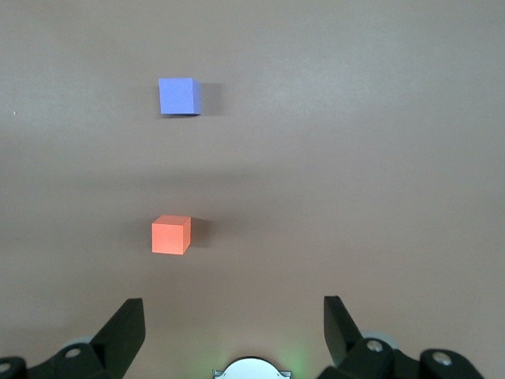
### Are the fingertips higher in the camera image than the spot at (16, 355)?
yes

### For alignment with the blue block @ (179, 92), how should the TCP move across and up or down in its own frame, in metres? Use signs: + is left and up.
[0.116, 0.186]

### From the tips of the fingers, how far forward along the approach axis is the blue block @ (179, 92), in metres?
0.390

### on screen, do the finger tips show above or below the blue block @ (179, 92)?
below

